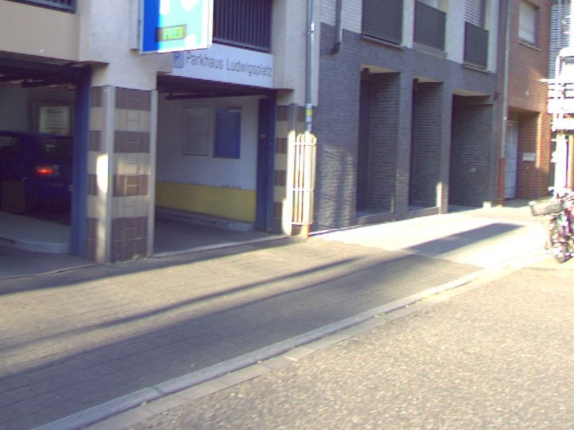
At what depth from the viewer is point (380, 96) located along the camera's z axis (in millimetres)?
14277

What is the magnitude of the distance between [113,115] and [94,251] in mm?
1563

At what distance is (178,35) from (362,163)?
24.4ft

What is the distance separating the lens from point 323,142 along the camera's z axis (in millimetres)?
11557

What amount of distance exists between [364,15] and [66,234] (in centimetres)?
687

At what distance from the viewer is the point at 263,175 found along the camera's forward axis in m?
11.2

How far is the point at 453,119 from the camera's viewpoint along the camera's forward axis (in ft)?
53.3

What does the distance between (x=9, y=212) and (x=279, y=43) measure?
522 cm

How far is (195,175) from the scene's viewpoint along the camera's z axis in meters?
12.3

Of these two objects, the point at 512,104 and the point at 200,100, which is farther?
the point at 512,104

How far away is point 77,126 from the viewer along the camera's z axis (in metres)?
7.77

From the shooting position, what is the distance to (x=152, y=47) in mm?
7476

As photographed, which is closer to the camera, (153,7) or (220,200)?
(153,7)

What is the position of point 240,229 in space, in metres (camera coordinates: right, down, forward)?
(-0.76, 0.24, 10.93)

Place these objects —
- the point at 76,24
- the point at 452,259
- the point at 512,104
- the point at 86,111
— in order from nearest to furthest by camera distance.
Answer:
the point at 76,24
the point at 86,111
the point at 452,259
the point at 512,104

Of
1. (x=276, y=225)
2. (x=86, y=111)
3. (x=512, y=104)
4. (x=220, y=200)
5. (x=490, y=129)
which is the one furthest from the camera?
(x=512, y=104)

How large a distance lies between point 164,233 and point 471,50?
332 inches

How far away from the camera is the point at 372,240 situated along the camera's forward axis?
10.8m

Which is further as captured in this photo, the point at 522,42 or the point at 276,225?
the point at 522,42

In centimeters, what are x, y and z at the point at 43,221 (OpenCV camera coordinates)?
(-355, 12, 943)

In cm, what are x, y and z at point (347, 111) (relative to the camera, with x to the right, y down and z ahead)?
(101, -174, 1212)

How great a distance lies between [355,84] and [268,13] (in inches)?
100

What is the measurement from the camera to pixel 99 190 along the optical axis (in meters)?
7.57
